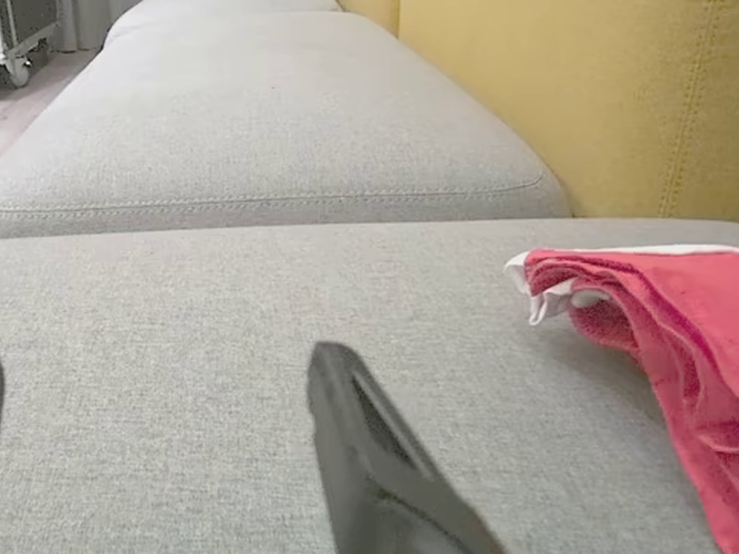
Q: The spot at column 681, row 121 vs the spot at column 732, row 510, which is nearer the lens?
a) the spot at column 732, row 510
b) the spot at column 681, row 121
A: a
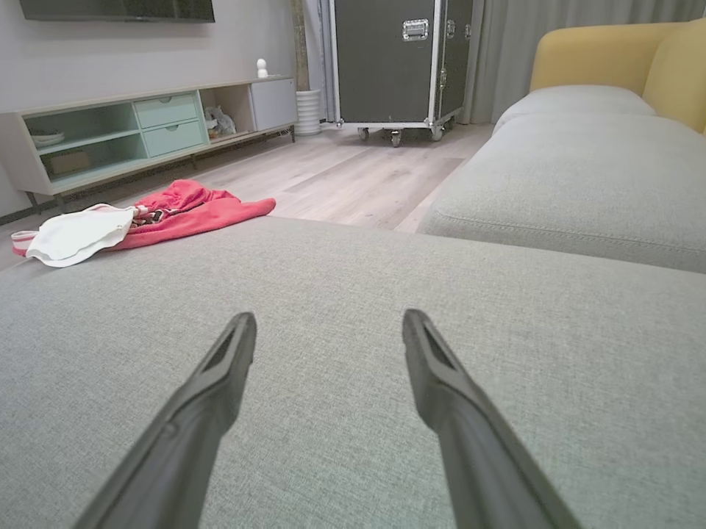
Q: The spot at column 275, row 496 vs the garment at pixel column 139, row 224, which is nearer the lens?
a) the spot at column 275, row 496
b) the garment at pixel column 139, row 224
A: a
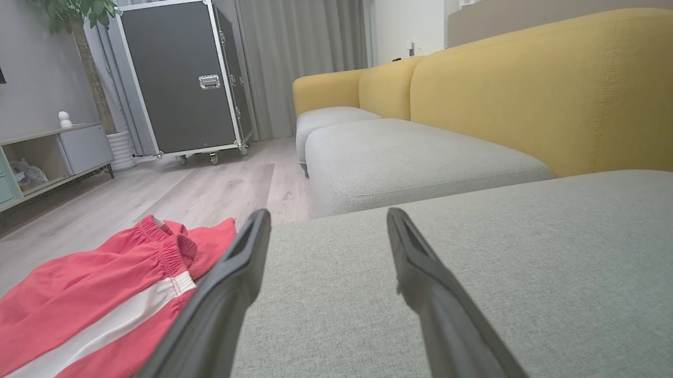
Q: The spot at column 132, row 104 vs the black case at pixel column 182, row 78, which is nearer the lens?
a) the black case at pixel column 182, row 78
b) the spot at column 132, row 104
A: a
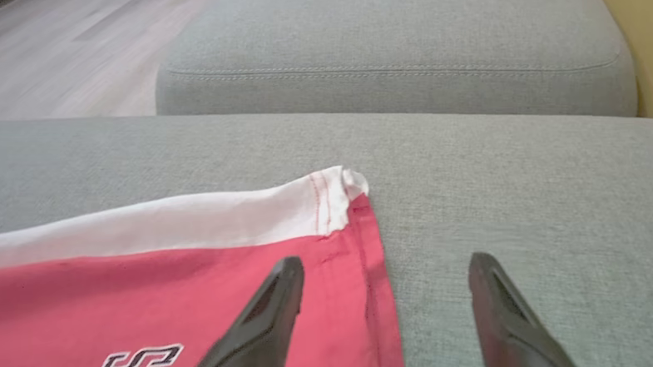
Q: The spot at column 600, row 117 vs the spot at column 485, row 207, which is nearer the lens?
a) the spot at column 600, row 117
b) the spot at column 485, row 207
A: b
